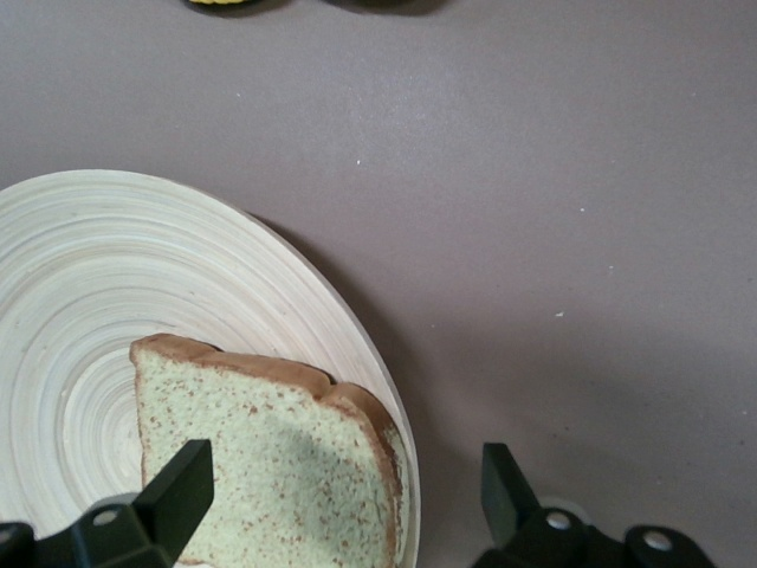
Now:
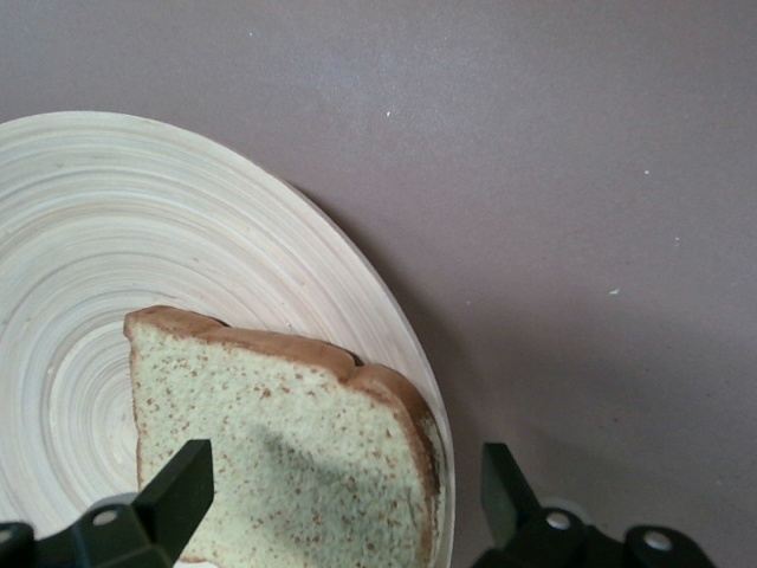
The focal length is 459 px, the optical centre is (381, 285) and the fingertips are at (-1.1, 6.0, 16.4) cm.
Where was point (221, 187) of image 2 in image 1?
[212, 232]
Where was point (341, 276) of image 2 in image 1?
[315, 307]
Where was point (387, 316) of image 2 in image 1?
[355, 341]
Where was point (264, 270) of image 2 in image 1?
[251, 301]
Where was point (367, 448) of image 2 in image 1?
[339, 456]
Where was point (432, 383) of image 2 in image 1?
[395, 399]
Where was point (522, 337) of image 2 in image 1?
[480, 356]
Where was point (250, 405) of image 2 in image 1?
[239, 420]
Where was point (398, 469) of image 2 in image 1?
[365, 473]
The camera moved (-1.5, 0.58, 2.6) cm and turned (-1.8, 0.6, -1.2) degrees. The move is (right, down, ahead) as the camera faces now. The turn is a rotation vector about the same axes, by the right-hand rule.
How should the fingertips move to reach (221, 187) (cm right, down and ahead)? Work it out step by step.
Same point in image 1: (212, 232)
Lens distortion: small
Corrected for the turn = (212, 232) rotated by (1.8, -0.6, 1.2) degrees = (207, 213)
Disparity in y = 213 - 187 = 26 px
Pixels from centre = 213 - 285 = -72 px
Depth = (focal length * move down - pixels from centre * move ahead) / disparity = (459 * 0.58 - (-72) * 2.6) / 26 = (266.22 - (-187.2)) / 26 = 453.42 / 26 = 17.4 cm
Right of the camera = (x - centre x) * depth / focal length = (221 - 381) * 17.4 / 459 = -6.1 cm
Down from the camera = (y - centre y) * depth / focal length = (187 - 285) * 17.4 / 459 = -3.7 cm
Offset = (right, down, depth) - fingertips = (-6.1, -3.7, 17.4) - (-1.1, 6.0, 16.4) = (-5.0, -9.7, 1.0) cm
If I closed now, would that point be between the fingertips? no
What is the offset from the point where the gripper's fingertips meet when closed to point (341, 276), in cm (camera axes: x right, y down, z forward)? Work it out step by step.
Same point in image 1: (315, 307)
Lens distortion: small
Corrected for the turn = (315, 307) rotated by (1.8, -0.6, 1.2) degrees = (310, 291)
Disparity in x = 310 - 341 = -31 px
Pixels from centre = 310 - 381 = -71 px
Depth = (focal length * move right - pixels from centre * move ahead) / disparity = (459 * (-1.5) - (-71) * 2.6) / (-31) = (-688.5 - (-184.6)) / (-31) = -503.9 / (-31) = 16.3 cm
Right of the camera = (x - centre x) * depth / focal length = (341 - 381) * 16.3 / 459 = -1.4 cm
Down from the camera = (y - centre y) * depth / focal length = (276 - 285) * 16.3 / 459 = -0.3 cm
Offset = (right, down, depth) - fingertips = (-1.4, -0.3, 16.3) - (-1.1, 6.0, 16.4) = (-0.3, -6.3, -0.1) cm
If I closed now, would that point be between the fingertips? no
